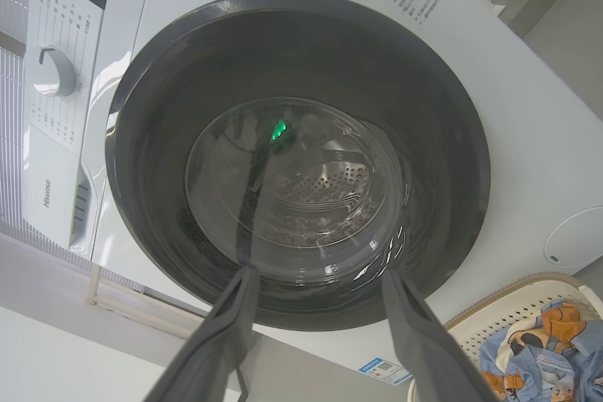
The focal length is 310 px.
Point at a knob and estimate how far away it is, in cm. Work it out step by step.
Position in the image: (51, 73)
Edges: (52, 46), (52, 96)
Span in the image = 96 - 46 = 50 px
True span: about 5.3 cm
Depth = focal length * true span / span in the image = 310 * 5.3 / 50 = 32.9 cm
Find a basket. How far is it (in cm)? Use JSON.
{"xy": [514, 303], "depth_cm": 43.2}
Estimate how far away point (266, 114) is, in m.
0.361
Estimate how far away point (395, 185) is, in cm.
39.3
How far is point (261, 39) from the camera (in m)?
0.273
